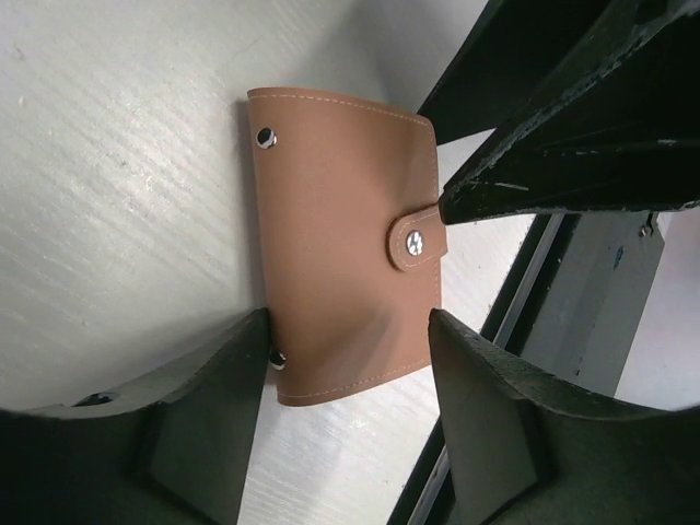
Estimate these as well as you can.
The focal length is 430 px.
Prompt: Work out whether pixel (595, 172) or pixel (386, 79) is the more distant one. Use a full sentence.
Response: Between pixel (595, 172) and pixel (386, 79), the more distant from the lens is pixel (386, 79).

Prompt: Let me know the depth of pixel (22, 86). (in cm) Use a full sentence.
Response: From the viewpoint of this photo, pixel (22, 86) is 10.7 cm away.

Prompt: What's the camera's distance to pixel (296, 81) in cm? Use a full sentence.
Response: Along the camera's viewing axis, pixel (296, 81) is 15.4 cm out.

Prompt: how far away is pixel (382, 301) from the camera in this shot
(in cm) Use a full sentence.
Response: Pixel (382, 301) is at a depth of 16.0 cm.

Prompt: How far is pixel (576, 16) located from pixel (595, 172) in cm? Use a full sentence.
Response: Going straight from pixel (576, 16) to pixel (595, 172) covers 6.5 cm.

